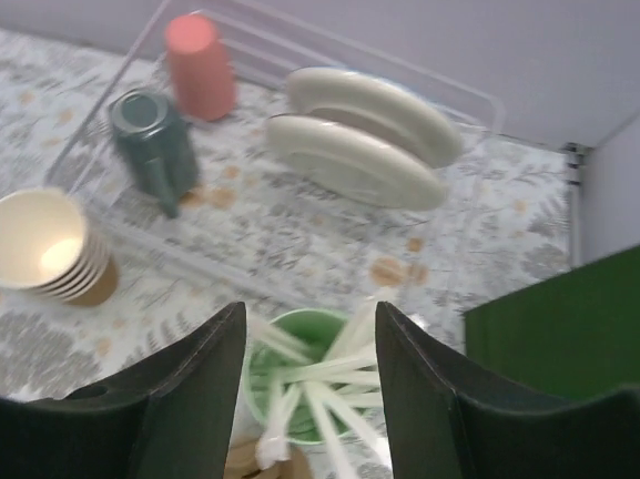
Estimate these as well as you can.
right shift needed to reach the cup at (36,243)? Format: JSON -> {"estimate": false}
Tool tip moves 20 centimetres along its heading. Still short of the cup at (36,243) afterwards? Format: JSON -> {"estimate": false}
